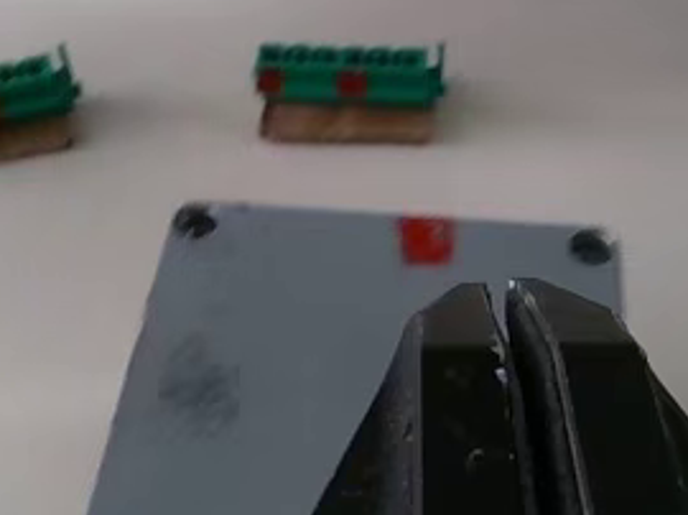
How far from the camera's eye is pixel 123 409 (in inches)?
5.87

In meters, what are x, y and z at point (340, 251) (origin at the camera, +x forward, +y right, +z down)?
(0.166, 0.000, -0.001)

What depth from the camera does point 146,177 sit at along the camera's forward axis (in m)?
0.252

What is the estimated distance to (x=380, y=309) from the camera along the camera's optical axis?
0.158m

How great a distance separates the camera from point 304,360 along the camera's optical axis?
5.99 inches

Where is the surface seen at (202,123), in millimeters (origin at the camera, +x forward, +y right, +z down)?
(262, -36, -35)

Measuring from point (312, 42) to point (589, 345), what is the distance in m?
0.215

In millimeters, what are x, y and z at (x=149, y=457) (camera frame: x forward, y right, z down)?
(144, -27, 28)

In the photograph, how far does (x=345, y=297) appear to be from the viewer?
160mm

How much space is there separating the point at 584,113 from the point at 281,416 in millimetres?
148

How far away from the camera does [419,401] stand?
7.1cm

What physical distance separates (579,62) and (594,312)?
0.202m

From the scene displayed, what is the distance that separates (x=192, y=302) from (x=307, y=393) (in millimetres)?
25

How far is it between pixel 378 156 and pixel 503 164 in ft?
0.104

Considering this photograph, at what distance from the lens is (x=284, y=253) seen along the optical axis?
0.166 metres

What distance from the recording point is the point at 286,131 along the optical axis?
25.5 cm

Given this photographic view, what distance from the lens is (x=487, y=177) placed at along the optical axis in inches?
9.78
